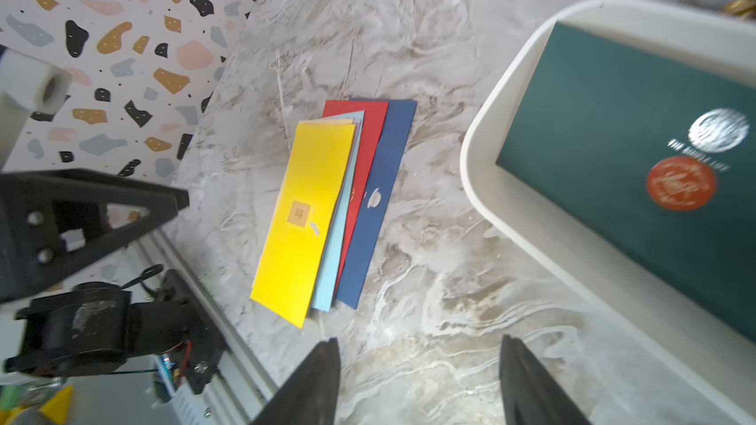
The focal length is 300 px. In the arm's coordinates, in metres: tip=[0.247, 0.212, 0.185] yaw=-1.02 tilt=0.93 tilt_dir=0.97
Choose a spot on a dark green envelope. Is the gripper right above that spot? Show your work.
Dark green envelope: pixel (755, 253)
Going straight down, the gripper lands at: (522, 326)
Offset right in the picture ≈ 0.130 m
Offset up in the picture ≈ 0.039 m
Picture right, in the arm's axes = (cos(yaw), sin(yaw)) = (cos(-1.02), sin(-1.02)) = (0.523, -0.852)
Picture up, in the arm's axes = (-sin(yaw), cos(yaw)) = (0.852, 0.523)
Move = offset right × picture right + offset up × picture up = 0.130 × (0.523, -0.852) + 0.039 × (0.852, 0.523) = (0.101, -0.090) m
Goal = tip + move = (0.247, 0.212) + (0.101, -0.090) = (0.348, 0.122) m
Distance to move = √(0.101² + (-0.090)²) = 0.135 m
Lined up (within 0.02 m)? 0.135 ≥ 0.02, so no
